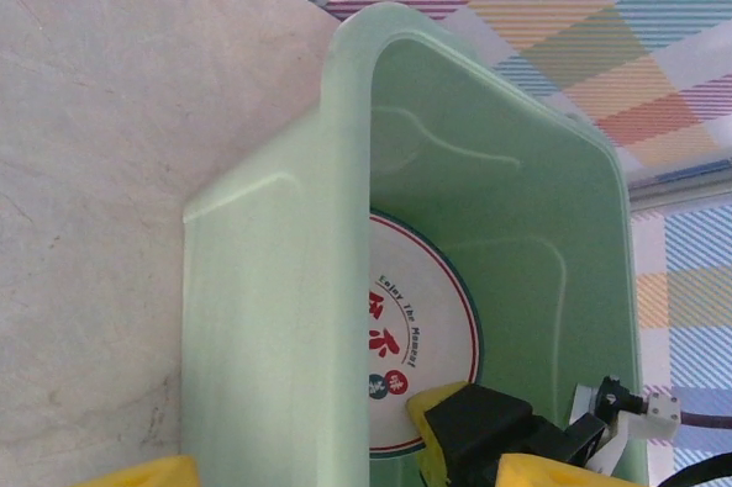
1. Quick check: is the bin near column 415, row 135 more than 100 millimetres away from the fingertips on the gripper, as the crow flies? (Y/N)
Y
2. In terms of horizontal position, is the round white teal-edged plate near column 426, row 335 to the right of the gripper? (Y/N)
Y
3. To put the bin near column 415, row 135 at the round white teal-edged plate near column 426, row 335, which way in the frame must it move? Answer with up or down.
down
